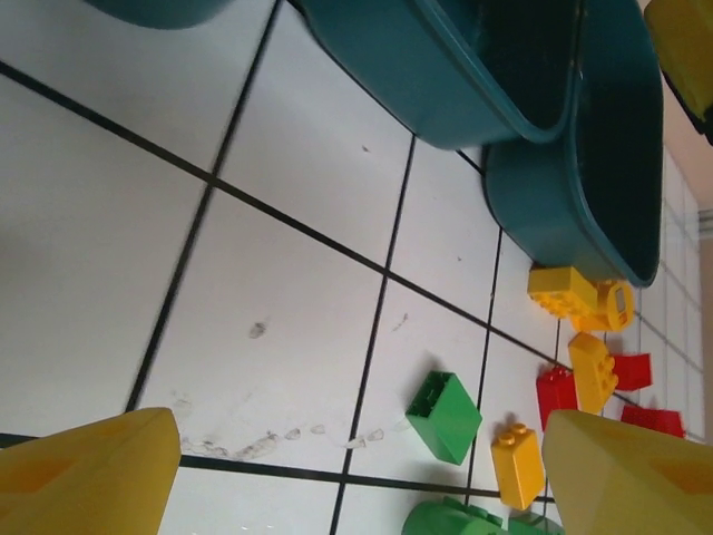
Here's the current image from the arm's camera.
To slide the yellow brick at (593,362) horizontally in the image until it touches the green brick at (443,417), which way does the yellow brick at (593,362) move, left or right? left
In a 180-degree rotated copy of this photo, is the gripper to the left of the green brick at (443,417)? no
